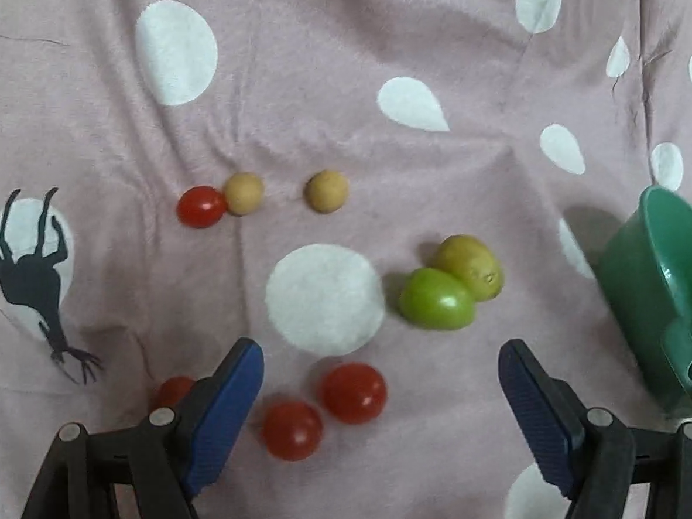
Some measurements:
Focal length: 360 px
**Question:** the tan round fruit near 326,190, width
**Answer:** 2.9 cm.

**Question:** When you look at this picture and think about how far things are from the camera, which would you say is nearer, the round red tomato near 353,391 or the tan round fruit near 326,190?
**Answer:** The round red tomato.

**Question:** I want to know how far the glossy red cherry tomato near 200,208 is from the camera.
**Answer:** 19.4 cm.

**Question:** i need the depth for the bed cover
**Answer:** 28.5 cm.

